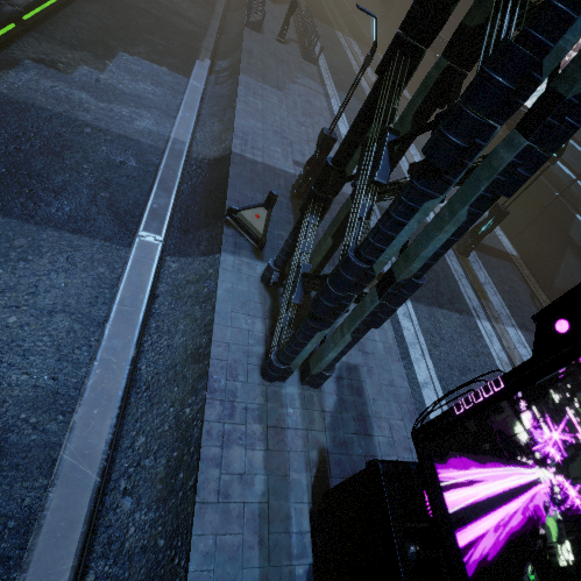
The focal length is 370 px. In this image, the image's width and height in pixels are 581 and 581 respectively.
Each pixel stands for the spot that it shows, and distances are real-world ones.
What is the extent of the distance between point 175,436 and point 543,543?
5.74 metres

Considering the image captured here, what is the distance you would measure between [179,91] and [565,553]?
733 inches

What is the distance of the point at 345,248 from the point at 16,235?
7792 mm

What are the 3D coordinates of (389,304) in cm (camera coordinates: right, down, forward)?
(164, 22, 606)

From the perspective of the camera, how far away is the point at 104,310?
337 inches

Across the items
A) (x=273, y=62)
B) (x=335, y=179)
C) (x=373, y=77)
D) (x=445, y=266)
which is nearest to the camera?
(x=335, y=179)

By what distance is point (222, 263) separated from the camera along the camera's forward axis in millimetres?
9367

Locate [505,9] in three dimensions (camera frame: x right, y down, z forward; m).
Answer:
(2.24, -2.91, 3.58)

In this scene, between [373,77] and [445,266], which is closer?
[445,266]

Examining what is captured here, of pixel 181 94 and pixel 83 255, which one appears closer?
pixel 83 255

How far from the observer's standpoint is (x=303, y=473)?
22.8ft

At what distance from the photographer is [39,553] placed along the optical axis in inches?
209

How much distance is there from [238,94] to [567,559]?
57.3ft

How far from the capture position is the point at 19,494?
617 centimetres

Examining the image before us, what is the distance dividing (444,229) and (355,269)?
1.32m

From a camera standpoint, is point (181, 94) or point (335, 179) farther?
point (181, 94)

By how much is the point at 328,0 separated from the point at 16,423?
56.7 meters

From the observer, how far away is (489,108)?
3.58 meters

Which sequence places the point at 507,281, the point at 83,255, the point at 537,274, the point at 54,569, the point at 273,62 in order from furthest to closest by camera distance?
the point at 273,62
the point at 537,274
the point at 507,281
the point at 83,255
the point at 54,569

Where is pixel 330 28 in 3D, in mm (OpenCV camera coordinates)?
(3877, -25313, 34307)

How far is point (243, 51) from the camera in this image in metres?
19.8

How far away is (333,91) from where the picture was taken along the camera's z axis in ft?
72.6

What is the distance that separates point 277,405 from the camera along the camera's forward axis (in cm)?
758
